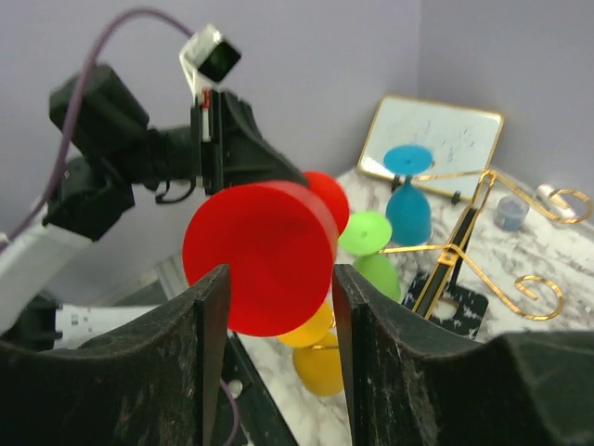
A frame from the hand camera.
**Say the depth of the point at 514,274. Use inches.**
about 28.5 inches

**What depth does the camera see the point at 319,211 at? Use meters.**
about 0.193 meters

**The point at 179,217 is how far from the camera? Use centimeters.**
about 84.5 centimeters

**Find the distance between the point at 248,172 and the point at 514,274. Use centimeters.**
about 62.9 centimeters

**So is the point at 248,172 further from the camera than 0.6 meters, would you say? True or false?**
false

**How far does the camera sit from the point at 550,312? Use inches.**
about 26.1 inches

